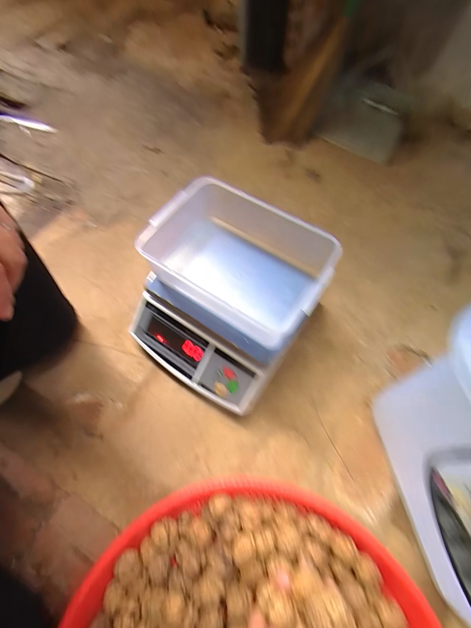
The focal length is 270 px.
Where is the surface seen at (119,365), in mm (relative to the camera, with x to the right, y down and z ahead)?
(-231, 102, 529)

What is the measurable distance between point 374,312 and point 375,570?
416mm

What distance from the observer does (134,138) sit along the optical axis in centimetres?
78.2

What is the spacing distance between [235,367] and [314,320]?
20.6 cm

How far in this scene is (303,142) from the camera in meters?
0.856

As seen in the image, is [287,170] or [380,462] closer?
[380,462]

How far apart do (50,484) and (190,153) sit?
0.848 meters

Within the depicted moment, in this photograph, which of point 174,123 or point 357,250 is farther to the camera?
point 174,123

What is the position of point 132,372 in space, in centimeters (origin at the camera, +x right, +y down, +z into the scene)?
(-20.3, 11.5, 52.3)

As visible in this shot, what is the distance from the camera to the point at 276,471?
0.455m

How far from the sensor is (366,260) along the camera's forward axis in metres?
0.622

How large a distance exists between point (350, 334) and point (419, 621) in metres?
0.405

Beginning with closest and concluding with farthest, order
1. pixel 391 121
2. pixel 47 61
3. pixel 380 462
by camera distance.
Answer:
1. pixel 380 462
2. pixel 391 121
3. pixel 47 61

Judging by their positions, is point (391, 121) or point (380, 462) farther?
point (391, 121)

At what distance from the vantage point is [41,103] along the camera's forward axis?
0.891 meters

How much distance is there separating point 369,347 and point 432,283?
23.0 centimetres

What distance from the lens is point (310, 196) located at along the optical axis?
27.25 inches

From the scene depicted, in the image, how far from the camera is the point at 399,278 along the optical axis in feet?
1.985

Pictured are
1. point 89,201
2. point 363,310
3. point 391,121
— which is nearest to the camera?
point 363,310

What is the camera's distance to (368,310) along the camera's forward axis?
22.14 inches

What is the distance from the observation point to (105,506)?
438 mm

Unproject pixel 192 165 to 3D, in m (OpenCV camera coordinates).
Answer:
(-0.121, -0.420, 0.752)

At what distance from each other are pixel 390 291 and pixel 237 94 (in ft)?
2.517
